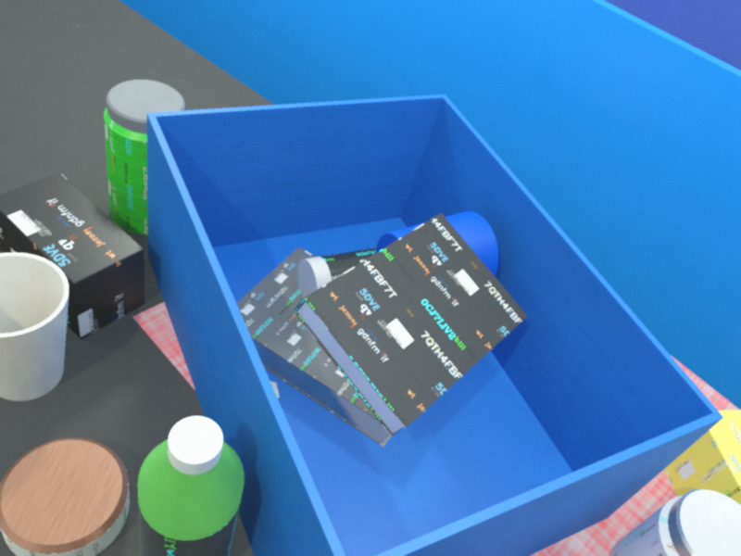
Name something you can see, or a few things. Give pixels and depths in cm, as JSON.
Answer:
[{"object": "bottle", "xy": [190, 492], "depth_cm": 38.3}, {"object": "can", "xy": [64, 499], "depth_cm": 45.9}]

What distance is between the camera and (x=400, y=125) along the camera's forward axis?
68.5 cm

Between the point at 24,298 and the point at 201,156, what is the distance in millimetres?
190

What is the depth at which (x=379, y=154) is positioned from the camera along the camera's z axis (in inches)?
27.64

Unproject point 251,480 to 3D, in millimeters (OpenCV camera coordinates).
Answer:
(-83, 141, 463)

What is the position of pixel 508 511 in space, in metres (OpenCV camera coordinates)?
(0.079, 0.133, 0.382)

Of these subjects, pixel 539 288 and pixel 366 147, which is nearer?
pixel 539 288

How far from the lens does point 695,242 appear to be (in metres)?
0.982

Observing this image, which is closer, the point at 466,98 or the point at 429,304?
the point at 429,304

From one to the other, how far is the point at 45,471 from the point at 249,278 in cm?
27.0

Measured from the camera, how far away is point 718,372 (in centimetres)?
106.3

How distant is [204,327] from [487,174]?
307 mm

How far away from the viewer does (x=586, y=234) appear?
1084mm

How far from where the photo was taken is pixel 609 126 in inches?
38.35

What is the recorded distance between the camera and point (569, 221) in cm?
109.1

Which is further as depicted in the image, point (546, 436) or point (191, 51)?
point (191, 51)

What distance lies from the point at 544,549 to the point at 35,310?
0.464 m

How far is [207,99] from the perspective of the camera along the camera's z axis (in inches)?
34.52
